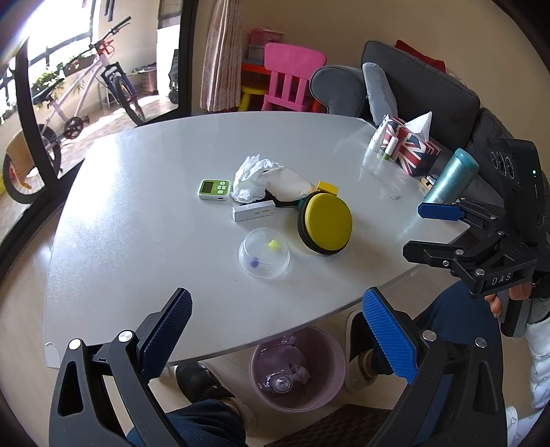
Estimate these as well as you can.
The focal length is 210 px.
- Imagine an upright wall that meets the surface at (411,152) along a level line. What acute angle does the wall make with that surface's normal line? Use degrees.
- 89 degrees
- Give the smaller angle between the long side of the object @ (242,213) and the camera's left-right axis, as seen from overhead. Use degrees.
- 22 degrees
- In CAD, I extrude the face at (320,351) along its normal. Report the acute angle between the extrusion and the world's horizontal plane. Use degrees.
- 3 degrees
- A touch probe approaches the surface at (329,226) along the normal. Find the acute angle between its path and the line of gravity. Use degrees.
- 32 degrees
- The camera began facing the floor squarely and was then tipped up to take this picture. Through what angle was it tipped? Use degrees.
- 41 degrees
